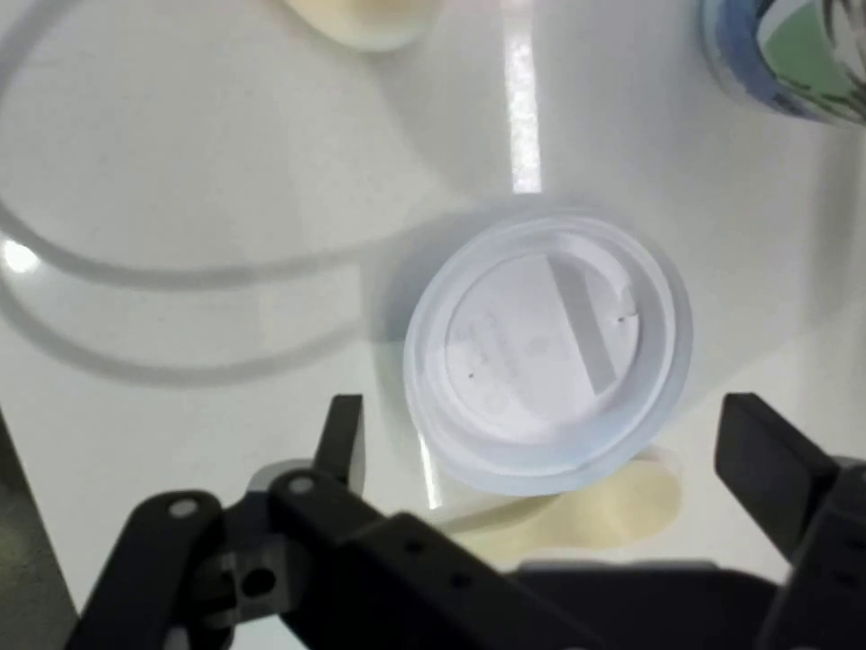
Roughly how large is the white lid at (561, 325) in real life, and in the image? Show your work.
Actual size ≈ 9.8 cm
Edges: (464, 483), (622, 229)
Size in the image = √((622 - 464)² + (483 - 229)²) = 299 px
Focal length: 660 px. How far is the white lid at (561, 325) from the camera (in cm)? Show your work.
Distance from the camera = focal length · actual size / size in the image = 660 · 9.8 / 299 = 21.6 cm
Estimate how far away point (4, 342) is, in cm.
19.2
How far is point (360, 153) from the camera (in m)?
0.19
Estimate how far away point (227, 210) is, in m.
0.19
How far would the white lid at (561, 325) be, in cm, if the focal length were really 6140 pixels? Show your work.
Distance from the camera = focal length · actual size / size in the image = 6140 · 9.8 / 299 = 201.2 cm
